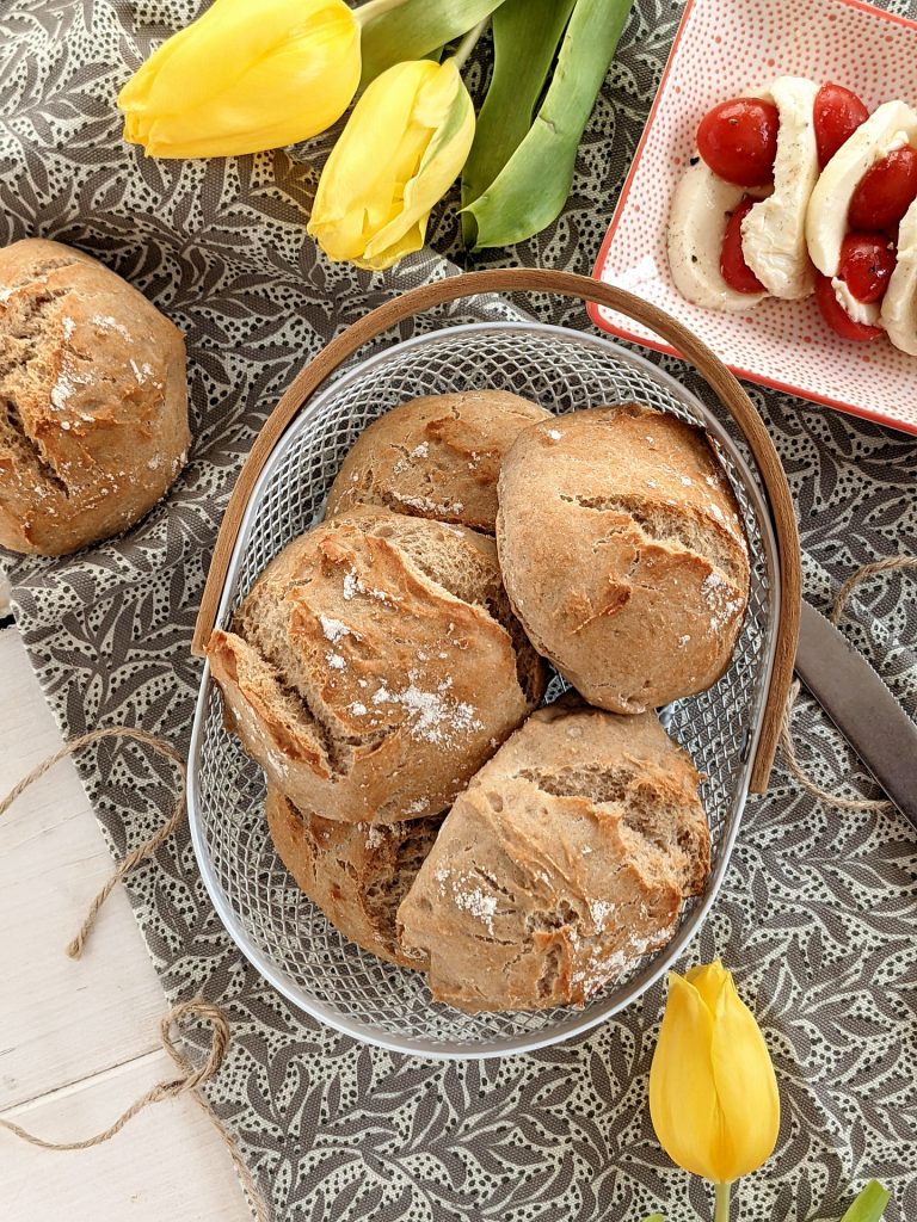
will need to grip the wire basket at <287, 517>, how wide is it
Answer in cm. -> 18.6 centimetres.
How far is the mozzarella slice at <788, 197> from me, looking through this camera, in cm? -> 50.6 centimetres.
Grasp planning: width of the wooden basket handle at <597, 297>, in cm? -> 15.6 centimetres.
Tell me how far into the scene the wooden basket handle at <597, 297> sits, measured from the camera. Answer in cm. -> 47.5 centimetres.
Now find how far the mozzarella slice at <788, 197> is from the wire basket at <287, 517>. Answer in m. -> 0.187 metres.
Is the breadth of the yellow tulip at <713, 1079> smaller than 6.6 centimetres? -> Yes.
